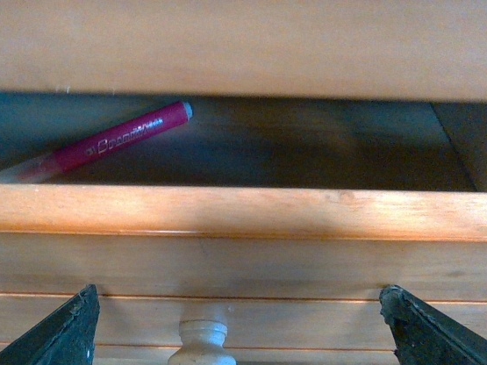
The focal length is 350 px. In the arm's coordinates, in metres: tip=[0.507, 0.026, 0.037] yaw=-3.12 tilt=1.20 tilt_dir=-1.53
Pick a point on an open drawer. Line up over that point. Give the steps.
Open drawer: pixel (207, 211)
Spot straight below the gripper: (235, 293)
Gap right in the picture ≈ -0.008 m
Gap up in the picture ≈ 0.002 m
Picture right, in the arm's axes = (cos(yaw), sin(yaw)) = (cos(-3.12), sin(-3.12)) = (-1.000, -0.022)
Picture up, in the arm's axes = (-sin(yaw), cos(yaw)) = (0.022, -1.000)
Move = gap right · picture right + gap up · picture up = -0.008 · (-1.000, -0.022) + 0.002 · (0.022, -1.000) = (0.008, -0.002) m
New position = tip + move = (0.507, 0.026) + (0.008, -0.002) = (0.515, 0.024) m
Distance to move = √(0.008² + (-0.002)²) = 0.008 m
Lined up before moving (within 0.02 m)? 0.008 < 0.02, so yes
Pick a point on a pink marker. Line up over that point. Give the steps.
Pink marker: pixel (97, 143)
Spot straight below the gripper: (235, 293)
Gap right in the picture ≈ -0.079 m
Gap up in the picture ≈ 0.123 m
Picture right, in the arm's axes = (cos(yaw), sin(yaw)) = (cos(-3.12), sin(-3.12)) = (-1.000, -0.022)
Picture up, in the arm's axes = (-sin(yaw), cos(yaw)) = (0.022, -1.000)
Move = gap right · picture right + gap up · picture up = -0.079 · (-1.000, -0.022) + 0.123 · (0.022, -1.000) = (0.082, -0.121) m
New position = tip + move = (0.507, 0.026) + (0.082, -0.121) = (0.589, -0.095) m
Distance to move = √(0.082² + (-0.121)²) = 0.146 m
Lined up before moving (within 0.02 m)? 0.146 ≥ 0.02, so no
